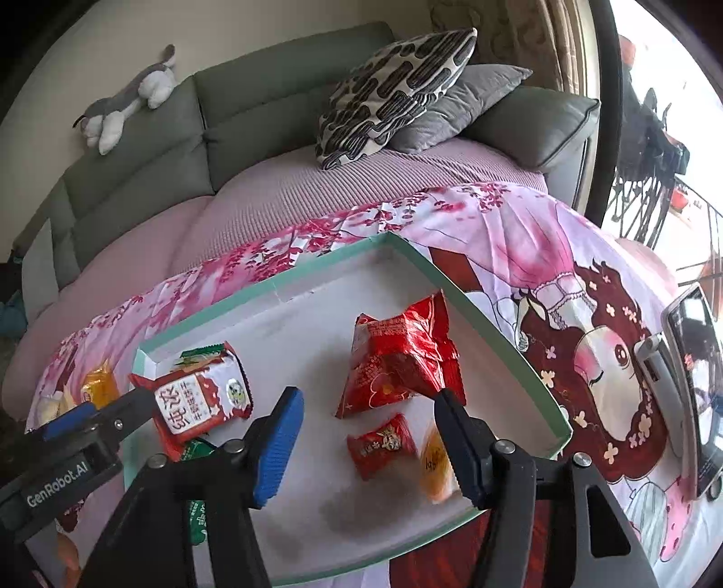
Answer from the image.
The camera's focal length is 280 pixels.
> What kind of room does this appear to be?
It appears to be a living room in a home.
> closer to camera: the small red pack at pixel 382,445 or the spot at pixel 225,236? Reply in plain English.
the small red pack at pixel 382,445
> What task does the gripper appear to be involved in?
It seems to be picking up or sorting wrapped snack packs.
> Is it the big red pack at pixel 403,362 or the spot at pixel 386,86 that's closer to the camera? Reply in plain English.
That would be the big red pack at pixel 403,362.
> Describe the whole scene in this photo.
Two dark gripper arms reach over a table with a colorful illustrated cloth, where wrapped packets are gathered. Behind the table is a grey-green sofa with pink seat covers, cushions and a grey-and-white plush toy on its back. A bright opening is on the right, near a device with a screen standing on the table.
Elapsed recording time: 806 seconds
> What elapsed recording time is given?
806 seconds
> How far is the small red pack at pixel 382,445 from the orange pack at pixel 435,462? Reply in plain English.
Close to 3.2 cm.
